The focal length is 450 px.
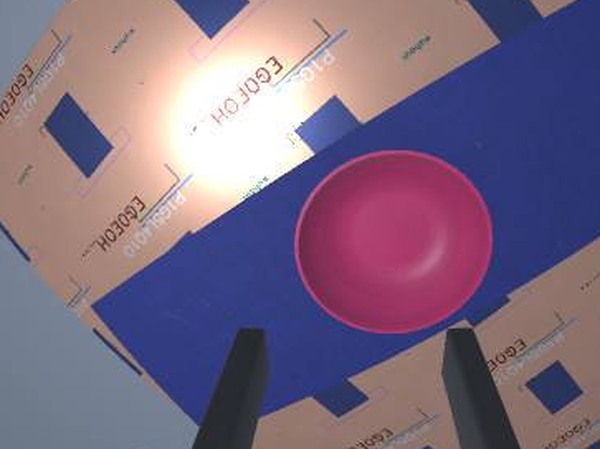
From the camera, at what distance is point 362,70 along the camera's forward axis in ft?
1.102

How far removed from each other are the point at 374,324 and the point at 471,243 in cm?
10.4

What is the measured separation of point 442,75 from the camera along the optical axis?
329 millimetres

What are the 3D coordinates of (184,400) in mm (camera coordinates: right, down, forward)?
(-132, 195, 470)

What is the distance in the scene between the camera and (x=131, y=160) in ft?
1.261

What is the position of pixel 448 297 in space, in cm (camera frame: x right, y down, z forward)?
(12.2, 6.2, 35.8)

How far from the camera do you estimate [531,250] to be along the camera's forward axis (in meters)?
0.367

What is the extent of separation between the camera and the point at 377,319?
370mm

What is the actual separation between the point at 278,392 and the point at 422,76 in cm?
33.5

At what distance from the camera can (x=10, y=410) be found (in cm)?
186.0

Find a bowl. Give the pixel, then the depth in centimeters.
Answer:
(394, 241), 37.5 centimeters

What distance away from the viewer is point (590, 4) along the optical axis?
11.33 inches

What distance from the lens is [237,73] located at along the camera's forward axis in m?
0.348
